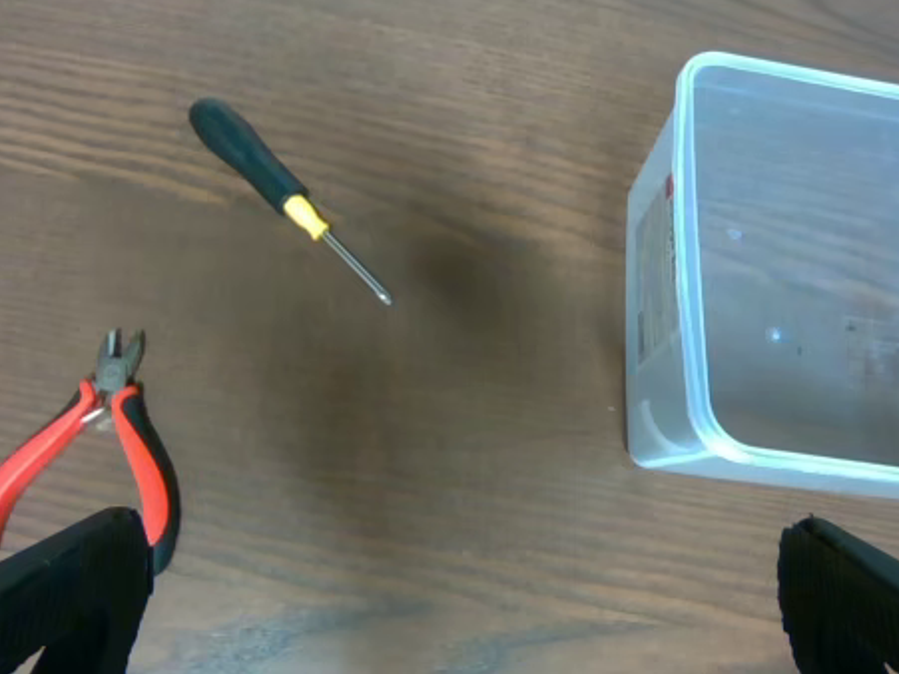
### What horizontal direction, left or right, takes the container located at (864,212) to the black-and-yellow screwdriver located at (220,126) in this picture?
left

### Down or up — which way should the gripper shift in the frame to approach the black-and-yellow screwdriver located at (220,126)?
up

